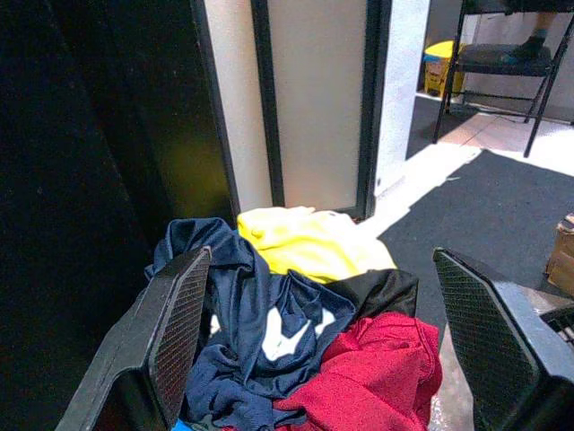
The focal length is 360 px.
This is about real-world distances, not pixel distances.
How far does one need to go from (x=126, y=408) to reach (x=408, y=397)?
297 millimetres

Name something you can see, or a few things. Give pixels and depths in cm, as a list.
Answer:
- yellow garment (305, 241): 44.0 cm
- navy shirt (259, 346): 35.3 cm
- red garment (376, 373): 31.0 cm

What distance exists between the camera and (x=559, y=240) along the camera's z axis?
38.54 inches

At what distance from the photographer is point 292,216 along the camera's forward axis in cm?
48.3

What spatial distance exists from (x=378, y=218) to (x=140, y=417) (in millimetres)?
1338

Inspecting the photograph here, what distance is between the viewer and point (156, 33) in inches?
14.92

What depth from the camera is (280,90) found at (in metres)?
0.998

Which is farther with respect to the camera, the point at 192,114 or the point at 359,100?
the point at 359,100

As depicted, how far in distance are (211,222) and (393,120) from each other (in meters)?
0.956

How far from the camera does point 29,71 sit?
0.318m

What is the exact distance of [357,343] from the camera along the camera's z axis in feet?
1.145

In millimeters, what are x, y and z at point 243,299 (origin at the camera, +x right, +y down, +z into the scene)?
(-47, 95, 391)

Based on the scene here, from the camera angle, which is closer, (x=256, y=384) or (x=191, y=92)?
(x=256, y=384)

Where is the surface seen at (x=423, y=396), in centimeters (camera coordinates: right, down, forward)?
(12.1, 16.5, 32.2)

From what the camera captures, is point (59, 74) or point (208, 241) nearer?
point (59, 74)

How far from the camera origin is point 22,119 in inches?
12.93

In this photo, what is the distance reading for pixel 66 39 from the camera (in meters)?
0.327

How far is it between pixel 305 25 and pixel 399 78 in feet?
1.273
